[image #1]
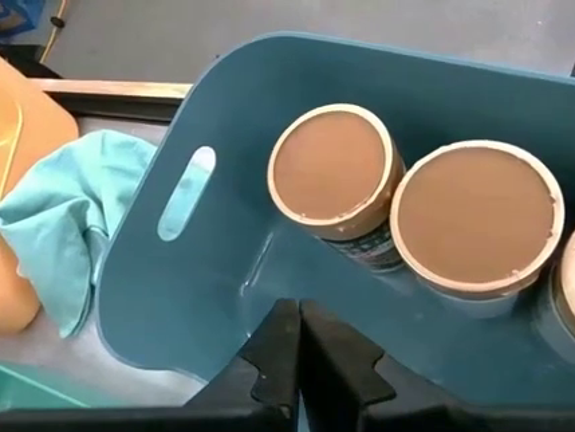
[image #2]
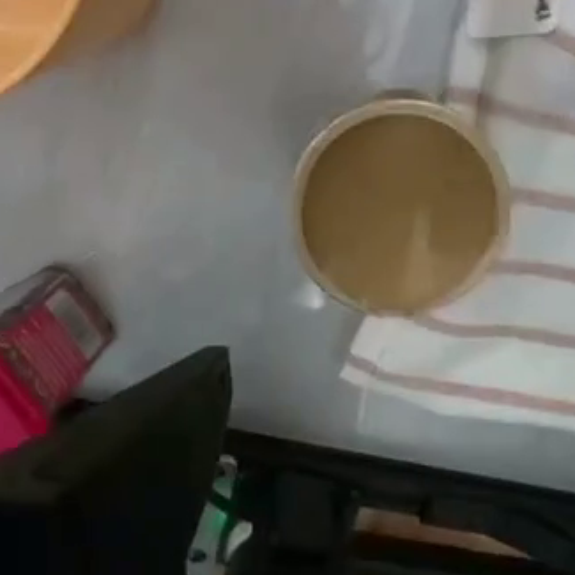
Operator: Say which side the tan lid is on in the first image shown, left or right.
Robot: right
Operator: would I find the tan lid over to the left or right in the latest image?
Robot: right
